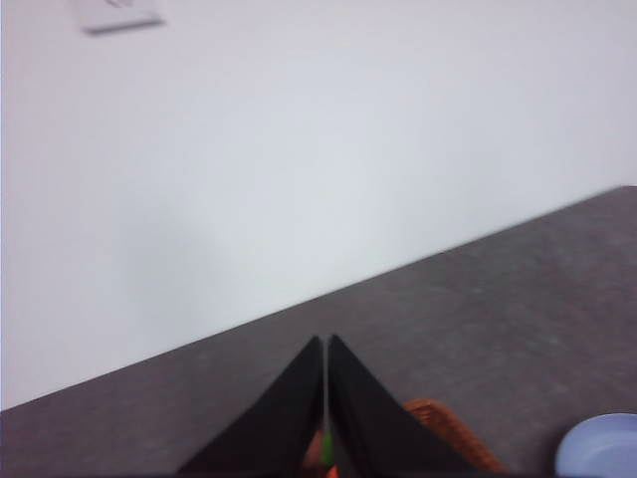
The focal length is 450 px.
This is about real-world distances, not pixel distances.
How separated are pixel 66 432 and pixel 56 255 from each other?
9.70 inches

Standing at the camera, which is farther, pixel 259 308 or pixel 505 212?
pixel 505 212

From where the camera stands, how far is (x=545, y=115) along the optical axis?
2.912 ft

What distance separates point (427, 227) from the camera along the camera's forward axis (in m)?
0.881

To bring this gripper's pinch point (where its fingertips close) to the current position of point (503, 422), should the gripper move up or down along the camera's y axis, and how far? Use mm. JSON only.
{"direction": "down", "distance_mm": 202}

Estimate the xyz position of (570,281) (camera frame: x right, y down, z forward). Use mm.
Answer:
(433, 74, 805)

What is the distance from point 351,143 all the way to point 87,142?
1.255ft

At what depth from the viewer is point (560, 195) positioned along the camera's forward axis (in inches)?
39.89

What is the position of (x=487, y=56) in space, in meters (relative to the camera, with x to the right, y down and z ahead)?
(0.276, -0.314, 0.779)

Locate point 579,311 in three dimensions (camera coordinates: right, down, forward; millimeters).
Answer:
(411, 116, 736)

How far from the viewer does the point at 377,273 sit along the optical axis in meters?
0.877

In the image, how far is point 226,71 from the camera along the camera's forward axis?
0.622 metres

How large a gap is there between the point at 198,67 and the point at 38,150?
0.226 metres

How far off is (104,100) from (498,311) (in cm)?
66.5

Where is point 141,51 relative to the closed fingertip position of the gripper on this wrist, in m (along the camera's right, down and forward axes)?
(-0.233, -0.267, 0.450)

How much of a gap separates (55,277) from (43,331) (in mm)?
86

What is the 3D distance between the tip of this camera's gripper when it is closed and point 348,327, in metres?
0.646

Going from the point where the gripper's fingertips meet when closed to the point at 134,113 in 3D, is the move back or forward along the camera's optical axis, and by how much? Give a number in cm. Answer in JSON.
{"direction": "forward", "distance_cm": 47.1}

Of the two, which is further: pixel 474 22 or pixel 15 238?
pixel 474 22

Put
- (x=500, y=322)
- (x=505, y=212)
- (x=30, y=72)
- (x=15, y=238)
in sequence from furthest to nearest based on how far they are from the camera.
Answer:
(x=505, y=212) > (x=500, y=322) > (x=15, y=238) > (x=30, y=72)

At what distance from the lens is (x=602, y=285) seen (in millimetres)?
785

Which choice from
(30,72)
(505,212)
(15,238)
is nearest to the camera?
(30,72)

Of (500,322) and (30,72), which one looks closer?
(30,72)

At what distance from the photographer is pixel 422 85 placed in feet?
2.458

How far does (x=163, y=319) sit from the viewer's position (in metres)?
0.720

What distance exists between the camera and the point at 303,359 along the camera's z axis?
0.105 m

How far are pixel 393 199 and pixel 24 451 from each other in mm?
672
